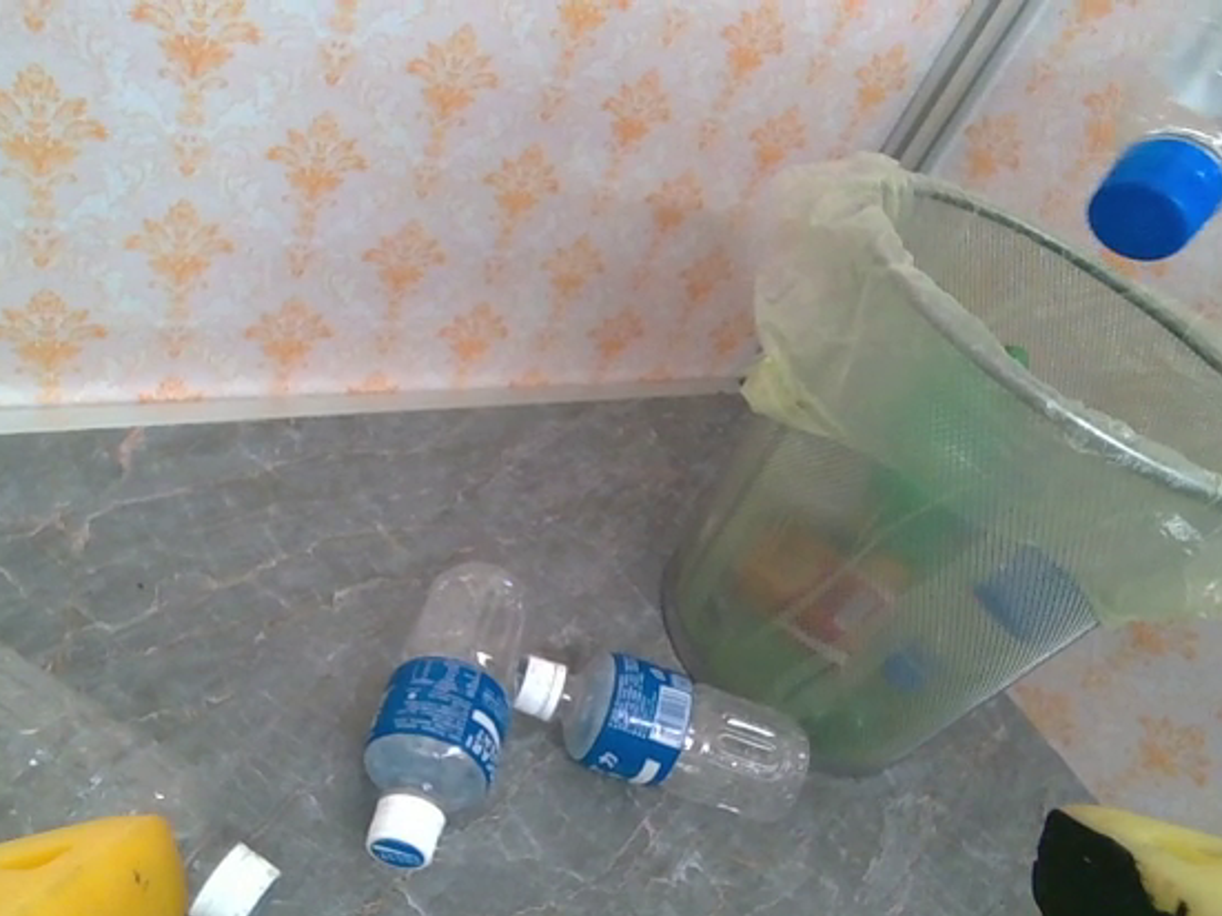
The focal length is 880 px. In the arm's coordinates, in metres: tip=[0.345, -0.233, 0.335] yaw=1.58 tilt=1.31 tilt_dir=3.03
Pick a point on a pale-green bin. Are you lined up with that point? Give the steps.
Pale-green bin: at (890, 599)
Going straight down, the gripper lands: below the picture
Offset right in the picture ≈ 0.231 m
Offset up in the picture ≈ 0.266 m
Picture right, in the arm's axes = (cos(yaw), sin(yaw)) = (cos(1.58), sin(1.58)) = (-0.009, 1.000)
Picture up, in the arm's axes = (-sin(yaw), cos(yaw)) = (-1.000, -0.009)
Move = offset right × picture right + offset up × picture up = 0.231 × (-0.009, 1.000) + 0.266 × (-1.000, -0.009) = (-0.268, 0.229) m
New position = tip + move = (0.345, -0.233) + (-0.268, 0.229) = (0.077, -0.004) m
Length of the move = √((-0.268)² + 0.229²) = 0.353 m
Lined up (within 0.02 m)? 0.353 ≥ 0.02, so no
